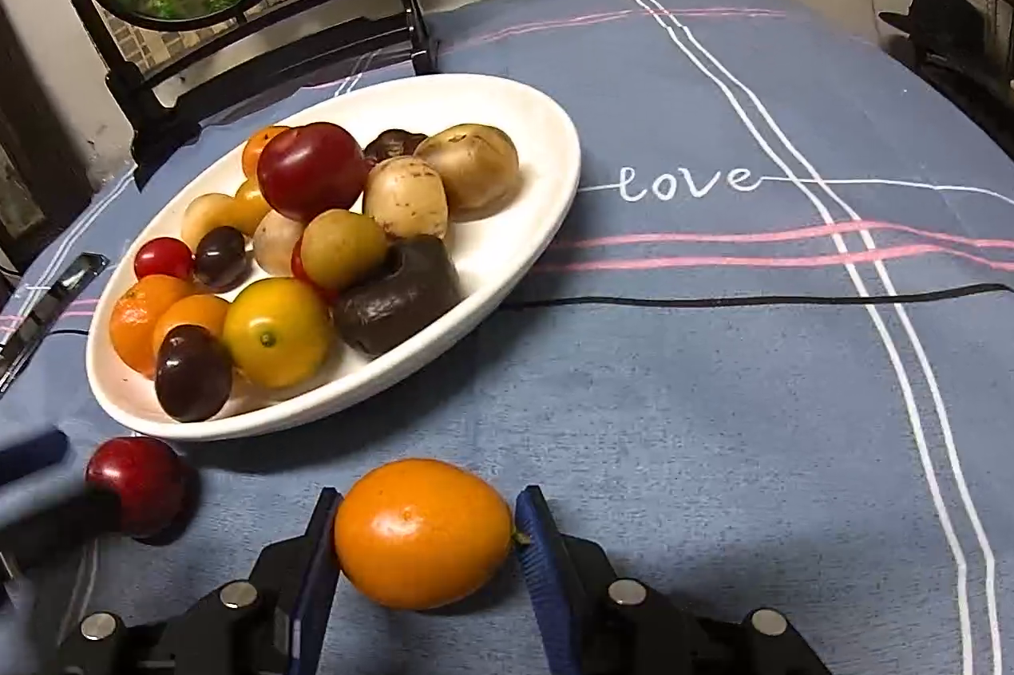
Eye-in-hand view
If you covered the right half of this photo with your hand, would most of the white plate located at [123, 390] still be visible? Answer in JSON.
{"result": "yes"}

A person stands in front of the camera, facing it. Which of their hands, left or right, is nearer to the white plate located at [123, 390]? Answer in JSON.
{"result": "right"}

